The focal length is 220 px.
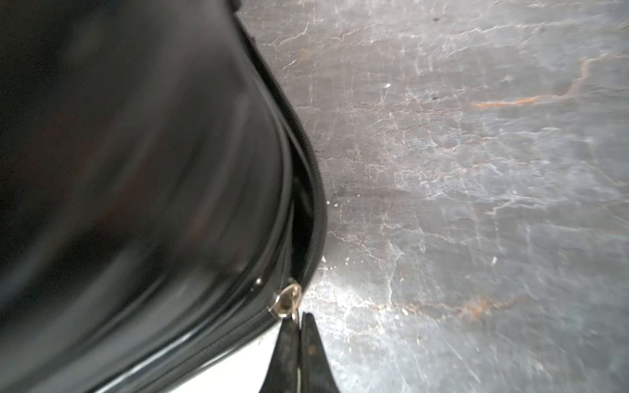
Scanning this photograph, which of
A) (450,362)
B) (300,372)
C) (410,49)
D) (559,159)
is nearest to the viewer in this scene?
(300,372)

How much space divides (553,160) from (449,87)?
4.03 inches

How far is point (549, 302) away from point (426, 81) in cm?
19.7

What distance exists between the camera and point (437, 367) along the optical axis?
159mm

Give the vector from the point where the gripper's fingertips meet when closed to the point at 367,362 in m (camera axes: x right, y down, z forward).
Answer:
(0.047, 0.066, 0.071)

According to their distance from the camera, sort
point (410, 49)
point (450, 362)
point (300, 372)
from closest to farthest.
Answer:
point (300, 372)
point (450, 362)
point (410, 49)

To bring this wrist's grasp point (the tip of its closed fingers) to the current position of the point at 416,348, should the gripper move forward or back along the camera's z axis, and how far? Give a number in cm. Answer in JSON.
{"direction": "forward", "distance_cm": 6.9}

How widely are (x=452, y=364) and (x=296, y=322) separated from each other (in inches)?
5.80

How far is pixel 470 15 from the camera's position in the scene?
23.4 centimetres

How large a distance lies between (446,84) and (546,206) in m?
0.129

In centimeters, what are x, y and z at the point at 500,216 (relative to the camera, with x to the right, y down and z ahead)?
(15.8, 1.5, 17.8)

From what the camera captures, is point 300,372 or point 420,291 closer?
point 300,372

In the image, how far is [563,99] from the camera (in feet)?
0.640

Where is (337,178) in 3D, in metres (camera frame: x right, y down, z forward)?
(0.031, -0.016, 0.209)

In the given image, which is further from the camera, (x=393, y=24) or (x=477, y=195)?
(x=393, y=24)

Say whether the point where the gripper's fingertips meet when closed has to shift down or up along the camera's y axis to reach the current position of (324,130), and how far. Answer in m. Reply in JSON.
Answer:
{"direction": "up", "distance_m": 0.113}

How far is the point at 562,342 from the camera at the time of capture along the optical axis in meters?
0.152

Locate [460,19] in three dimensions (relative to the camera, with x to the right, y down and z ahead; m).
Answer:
(0.167, -0.176, 0.235)

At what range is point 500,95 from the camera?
205 mm

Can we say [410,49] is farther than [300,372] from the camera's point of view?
Yes

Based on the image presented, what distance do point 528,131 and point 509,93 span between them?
0.126 ft

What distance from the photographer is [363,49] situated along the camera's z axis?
0.244 m

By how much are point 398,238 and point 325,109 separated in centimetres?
13.9

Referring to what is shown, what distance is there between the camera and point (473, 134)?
7.85 inches

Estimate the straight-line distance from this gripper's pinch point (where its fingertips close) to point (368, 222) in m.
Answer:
0.116

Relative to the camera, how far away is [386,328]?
170 mm

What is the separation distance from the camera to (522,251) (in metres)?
0.169
